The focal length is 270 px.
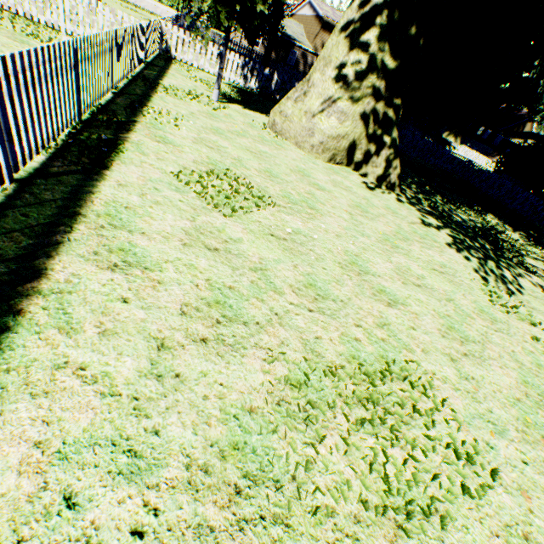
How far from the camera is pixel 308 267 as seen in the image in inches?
174

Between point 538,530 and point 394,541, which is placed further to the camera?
point 538,530

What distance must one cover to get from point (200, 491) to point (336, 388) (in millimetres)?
1588

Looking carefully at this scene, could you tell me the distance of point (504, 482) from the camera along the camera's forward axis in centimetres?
282

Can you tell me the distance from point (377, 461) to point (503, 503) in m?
1.38

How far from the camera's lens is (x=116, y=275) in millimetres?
2953

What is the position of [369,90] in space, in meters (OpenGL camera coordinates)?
(3.05, 5.68, -8.52)

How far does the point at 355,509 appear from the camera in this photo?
7.07ft

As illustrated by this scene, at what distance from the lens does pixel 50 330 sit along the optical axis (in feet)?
7.57

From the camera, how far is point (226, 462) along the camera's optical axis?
2070 mm

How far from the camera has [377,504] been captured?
2.20 meters

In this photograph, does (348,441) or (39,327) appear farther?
(348,441)

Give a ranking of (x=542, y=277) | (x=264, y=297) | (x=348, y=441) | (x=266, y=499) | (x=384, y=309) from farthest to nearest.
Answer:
(x=542, y=277) > (x=384, y=309) > (x=264, y=297) > (x=348, y=441) > (x=266, y=499)

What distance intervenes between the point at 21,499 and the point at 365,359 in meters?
3.18

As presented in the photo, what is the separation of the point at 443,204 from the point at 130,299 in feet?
45.3

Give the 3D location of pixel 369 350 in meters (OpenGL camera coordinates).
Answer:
(1.26, -1.02, -3.52)

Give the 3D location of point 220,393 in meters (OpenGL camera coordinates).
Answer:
(-0.46, -1.09, -2.43)

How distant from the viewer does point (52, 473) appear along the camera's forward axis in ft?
5.58

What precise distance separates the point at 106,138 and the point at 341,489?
629 centimetres

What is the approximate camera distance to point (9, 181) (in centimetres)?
332

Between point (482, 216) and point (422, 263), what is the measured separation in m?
11.7

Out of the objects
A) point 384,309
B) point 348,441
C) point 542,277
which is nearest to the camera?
point 348,441

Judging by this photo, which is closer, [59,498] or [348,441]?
[59,498]
